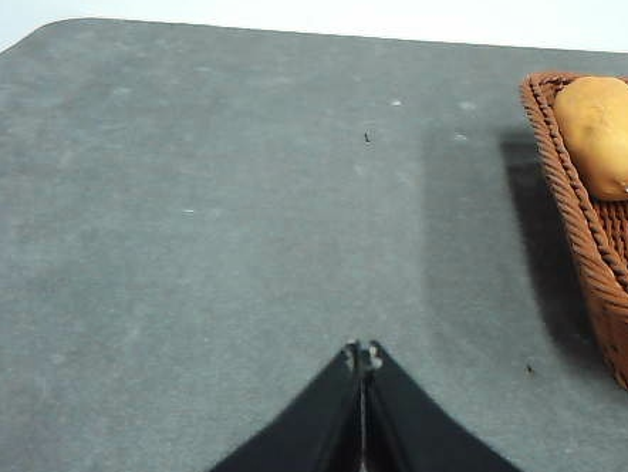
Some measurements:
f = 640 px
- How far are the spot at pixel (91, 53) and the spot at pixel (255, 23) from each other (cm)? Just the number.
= 17.2
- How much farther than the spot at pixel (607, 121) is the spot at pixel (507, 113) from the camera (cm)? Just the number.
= 17.6
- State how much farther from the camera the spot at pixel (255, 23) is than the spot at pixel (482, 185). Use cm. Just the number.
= 26.9
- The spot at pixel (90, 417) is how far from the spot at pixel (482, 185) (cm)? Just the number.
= 28.2
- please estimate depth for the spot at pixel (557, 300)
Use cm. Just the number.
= 33.1
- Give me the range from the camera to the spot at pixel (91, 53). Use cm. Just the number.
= 62.5
